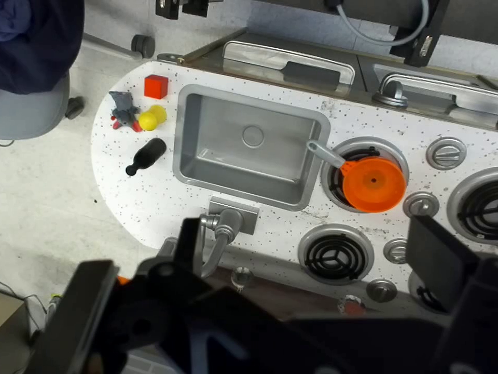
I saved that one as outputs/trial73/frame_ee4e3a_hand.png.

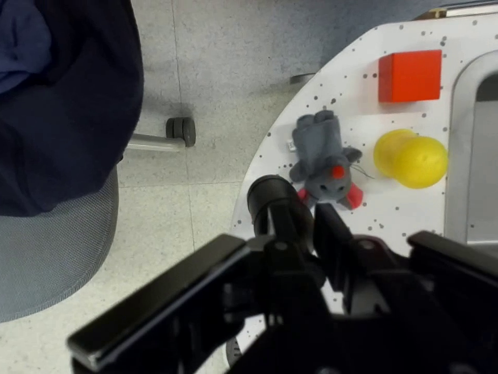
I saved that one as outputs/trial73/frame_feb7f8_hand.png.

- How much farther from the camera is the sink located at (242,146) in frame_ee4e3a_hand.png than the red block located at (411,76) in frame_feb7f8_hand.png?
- 0.486 metres
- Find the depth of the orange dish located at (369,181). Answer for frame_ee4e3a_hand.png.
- approx. 0.593 metres
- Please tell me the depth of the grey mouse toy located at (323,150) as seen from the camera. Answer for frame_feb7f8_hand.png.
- approx. 0.246 metres
